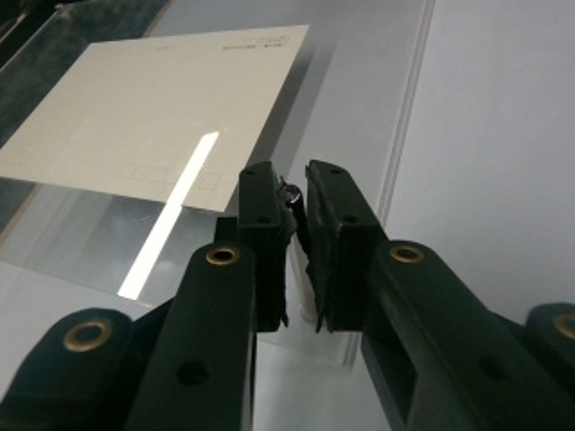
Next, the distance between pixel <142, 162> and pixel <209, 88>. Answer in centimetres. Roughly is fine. About 6 cm
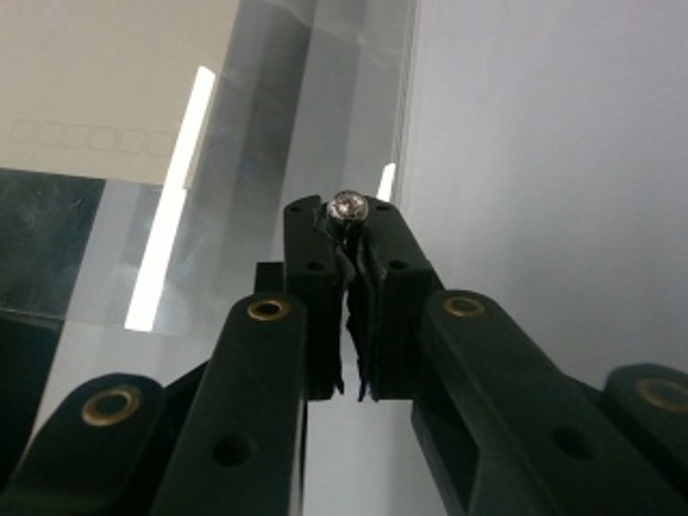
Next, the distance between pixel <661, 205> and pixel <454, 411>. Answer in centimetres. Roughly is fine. About 6 cm
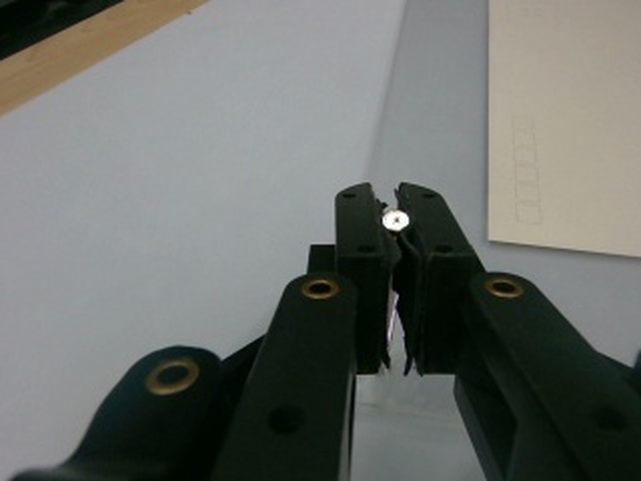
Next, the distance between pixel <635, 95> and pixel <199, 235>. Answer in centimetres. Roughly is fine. About 21 cm
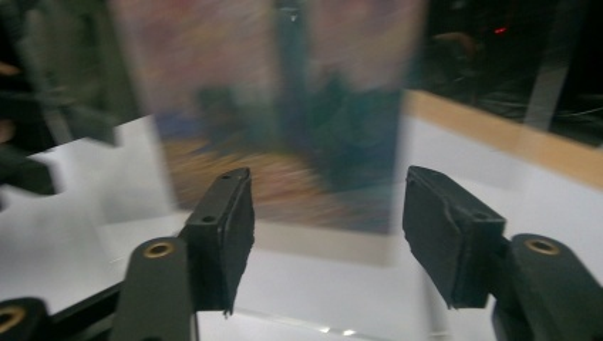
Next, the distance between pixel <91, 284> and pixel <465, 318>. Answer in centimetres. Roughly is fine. About 28 cm
